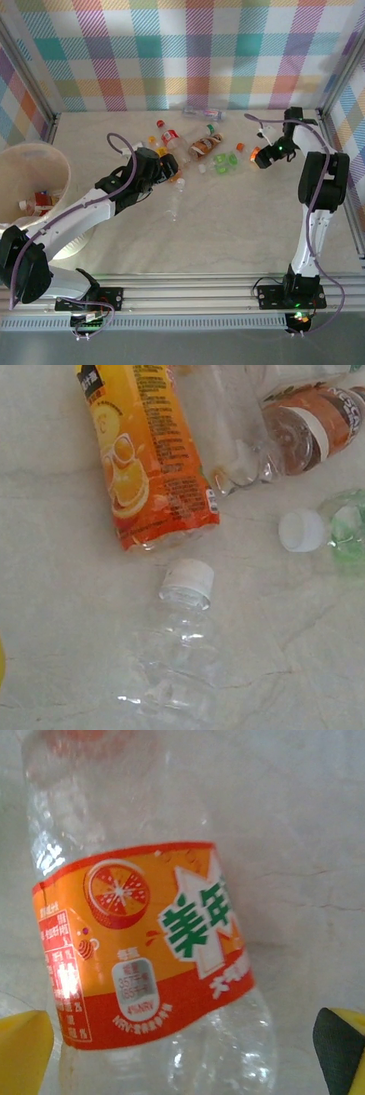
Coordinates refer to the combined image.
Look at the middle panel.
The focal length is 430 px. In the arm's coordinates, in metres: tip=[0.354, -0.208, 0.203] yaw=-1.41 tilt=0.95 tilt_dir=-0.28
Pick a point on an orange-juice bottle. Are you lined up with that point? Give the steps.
Orange-juice bottle: at (136, 431)
Going straight down, the gripper lands at: (47, 651)
Gap right in the picture ≈ 0.023 m
Gap up in the picture ≈ 0.117 m
Picture right, in the arm's axes = (cos(yaw), sin(yaw)) = (cos(-1.41), sin(-1.41)) = (0.160, -0.987)
Picture up, in the arm's axes = (-sin(yaw), cos(yaw)) = (0.987, 0.160)
Move = gap right * picture right + gap up * picture up = 0.023 * (0.160, -0.987) + 0.117 * (0.987, 0.160) = (0.119, -0.004) m
Goal = tip + move = (0.354, -0.208) + (0.119, -0.004) = (0.473, -0.212) m
Length of the move = sqrt(0.119^2 + (-0.004)^2) = 0.119 m
Lined up (within 0.02 m)? 0.119 >= 0.02, so no
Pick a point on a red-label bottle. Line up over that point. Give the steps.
Red-label bottle: at (206, 366)
Going straight down, the gripper lands at: (47, 651)
Gap right in the picture ≈ 0.071 m
Gap up in the picture ≈ 0.181 m
Picture right, in the arm's axes = (cos(yaw), sin(yaw)) = (cos(-1.41), sin(-1.41)) = (0.160, -0.987)
Picture up, in the arm's axes = (-sin(yaw), cos(yaw)) = (0.987, 0.160)
Move = gap right * picture right + gap up * picture up = 0.071 * (0.160, -0.987) + 0.181 * (0.987, 0.160) = (0.190, -0.041) m
Goal = tip + move = (0.354, -0.208) + (0.190, -0.041) = (0.544, -0.249) m
Length of the move = sqrt(0.190^2 + (-0.041)^2) = 0.194 m
Lined up before the move (within 0.02 m)? 0.194 >= 0.02, so no
